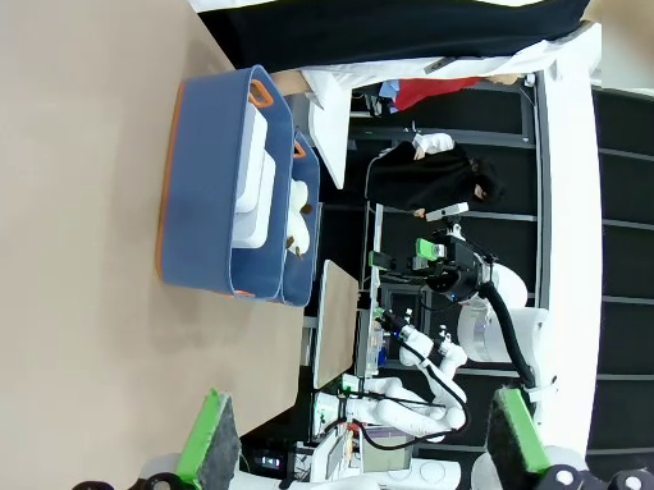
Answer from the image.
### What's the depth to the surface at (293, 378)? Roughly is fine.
1.1 meters.

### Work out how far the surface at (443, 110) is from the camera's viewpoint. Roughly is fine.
4.5 meters.

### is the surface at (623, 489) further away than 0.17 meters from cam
No.

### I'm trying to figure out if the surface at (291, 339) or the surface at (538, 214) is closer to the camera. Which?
The surface at (291, 339).

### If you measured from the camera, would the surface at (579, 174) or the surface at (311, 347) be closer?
The surface at (311, 347).

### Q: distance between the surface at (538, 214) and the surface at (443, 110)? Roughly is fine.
1.4 meters.

